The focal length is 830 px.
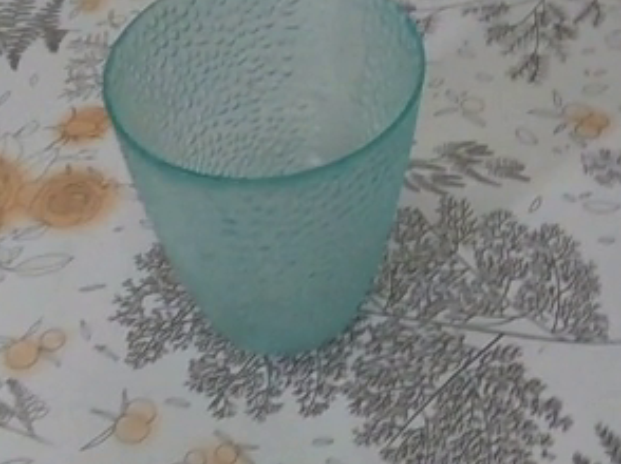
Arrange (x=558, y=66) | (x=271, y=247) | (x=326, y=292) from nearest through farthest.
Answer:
(x=271, y=247), (x=326, y=292), (x=558, y=66)

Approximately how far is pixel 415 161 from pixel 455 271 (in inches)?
1.96

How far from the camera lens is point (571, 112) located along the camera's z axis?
32.4cm

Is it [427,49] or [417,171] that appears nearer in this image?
[417,171]

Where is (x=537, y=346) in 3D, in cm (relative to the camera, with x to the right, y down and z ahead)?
(6.8, 3.5, 26.3)

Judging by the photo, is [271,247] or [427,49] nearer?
[271,247]

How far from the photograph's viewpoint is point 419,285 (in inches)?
10.92

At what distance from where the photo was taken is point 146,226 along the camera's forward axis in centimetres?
29.4

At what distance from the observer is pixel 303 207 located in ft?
0.61

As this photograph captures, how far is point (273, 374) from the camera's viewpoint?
0.845ft

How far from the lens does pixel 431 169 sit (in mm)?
308

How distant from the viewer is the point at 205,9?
0.22m

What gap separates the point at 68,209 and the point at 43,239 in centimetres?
1.6

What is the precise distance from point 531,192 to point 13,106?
8.12 inches

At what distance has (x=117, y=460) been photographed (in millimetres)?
240

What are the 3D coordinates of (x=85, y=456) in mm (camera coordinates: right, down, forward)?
(-68, 68, 241)

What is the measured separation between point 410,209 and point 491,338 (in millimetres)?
56

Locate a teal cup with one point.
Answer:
[269,163]
